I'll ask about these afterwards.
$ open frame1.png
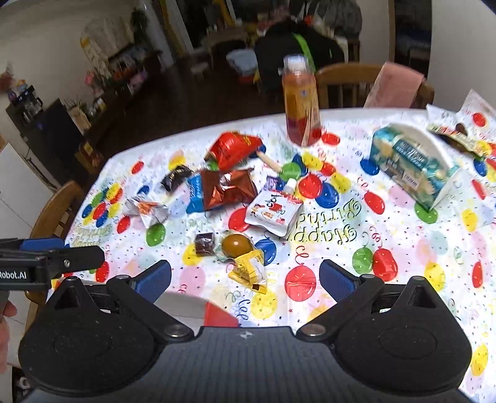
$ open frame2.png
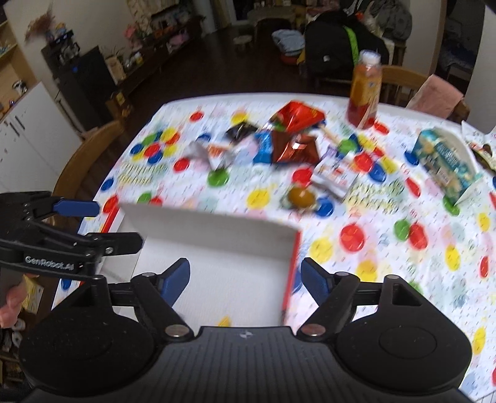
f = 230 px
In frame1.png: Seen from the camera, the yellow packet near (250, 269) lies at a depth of 293 millimetres.
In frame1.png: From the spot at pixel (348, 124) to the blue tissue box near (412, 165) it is 219 millimetres.
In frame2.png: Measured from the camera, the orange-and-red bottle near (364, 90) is 390 millimetres away.
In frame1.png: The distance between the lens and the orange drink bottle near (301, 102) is 380 millimetres.
